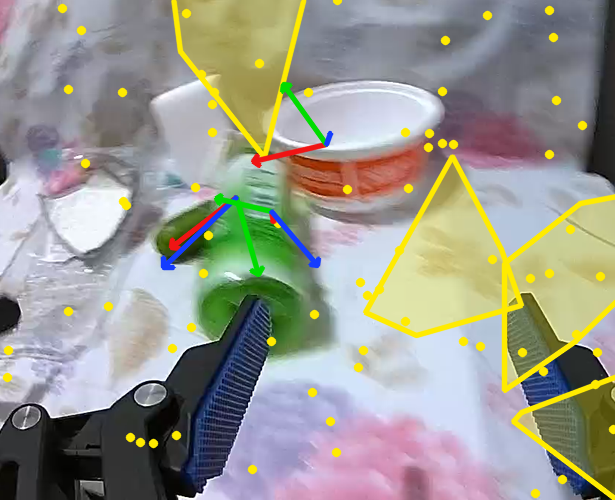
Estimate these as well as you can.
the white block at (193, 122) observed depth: 43.1 centimeters.
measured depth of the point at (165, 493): 5.9 centimeters.
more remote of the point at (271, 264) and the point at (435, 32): The point at (435, 32).
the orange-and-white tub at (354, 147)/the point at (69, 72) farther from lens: The point at (69, 72).
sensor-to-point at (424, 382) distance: 24.1 centimeters.
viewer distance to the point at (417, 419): 22.5 centimeters.
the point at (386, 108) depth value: 40.5 centimeters.
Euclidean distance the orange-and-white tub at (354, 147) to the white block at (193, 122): 19.2 centimeters.
